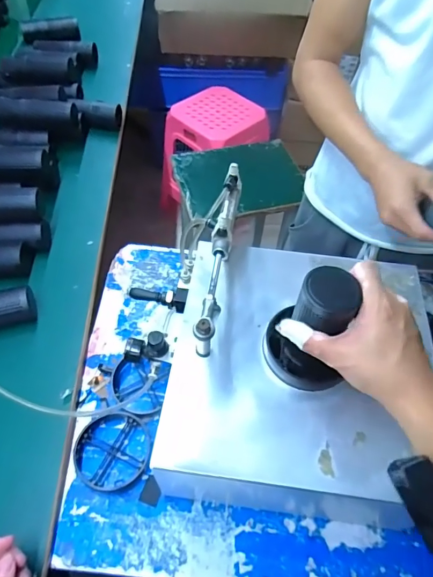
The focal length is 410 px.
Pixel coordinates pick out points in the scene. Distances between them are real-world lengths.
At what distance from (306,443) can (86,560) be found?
0.301m

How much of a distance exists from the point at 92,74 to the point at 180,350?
1.008 meters

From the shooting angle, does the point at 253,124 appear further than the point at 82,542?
Yes

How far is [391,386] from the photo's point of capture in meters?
0.359

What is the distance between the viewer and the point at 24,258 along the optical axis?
2.351ft

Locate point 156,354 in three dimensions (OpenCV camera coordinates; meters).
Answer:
(-0.073, 0.081, 0.499)

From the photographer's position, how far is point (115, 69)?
116.3 cm

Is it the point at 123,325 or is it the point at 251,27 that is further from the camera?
the point at 251,27

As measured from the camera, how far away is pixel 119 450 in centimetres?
55.6

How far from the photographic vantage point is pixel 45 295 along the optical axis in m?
0.688

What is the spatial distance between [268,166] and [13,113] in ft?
1.903

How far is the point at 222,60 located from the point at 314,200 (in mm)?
1235

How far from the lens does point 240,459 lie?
416mm

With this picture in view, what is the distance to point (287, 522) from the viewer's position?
1.685 feet

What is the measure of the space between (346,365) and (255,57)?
5.390 ft

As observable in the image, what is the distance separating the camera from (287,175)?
1011 millimetres

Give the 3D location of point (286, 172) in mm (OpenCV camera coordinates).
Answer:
(175, -288, 1014)

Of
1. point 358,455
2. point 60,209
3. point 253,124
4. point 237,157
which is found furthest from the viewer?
point 253,124

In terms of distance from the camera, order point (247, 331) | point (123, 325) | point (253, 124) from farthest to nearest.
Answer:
point (253, 124)
point (123, 325)
point (247, 331)

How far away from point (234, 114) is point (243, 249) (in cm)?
114.1

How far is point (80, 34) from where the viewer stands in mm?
1280

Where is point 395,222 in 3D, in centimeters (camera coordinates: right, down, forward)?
(22.6, -8.4, 51.5)

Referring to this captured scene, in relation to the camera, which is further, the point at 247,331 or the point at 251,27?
the point at 251,27
